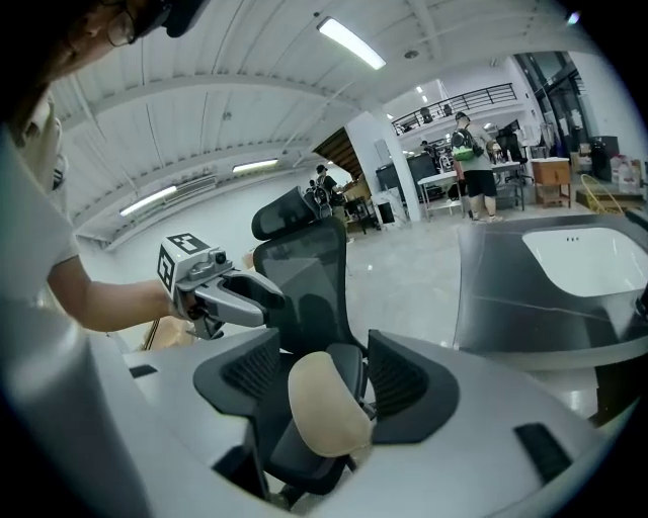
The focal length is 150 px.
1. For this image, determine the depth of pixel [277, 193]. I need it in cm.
466.5
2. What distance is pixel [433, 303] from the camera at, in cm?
106.2
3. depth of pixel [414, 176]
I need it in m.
2.741
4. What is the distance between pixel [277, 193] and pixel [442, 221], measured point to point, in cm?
455.8
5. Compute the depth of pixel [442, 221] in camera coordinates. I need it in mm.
2351
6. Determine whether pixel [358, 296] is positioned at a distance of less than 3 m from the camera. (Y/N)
Y
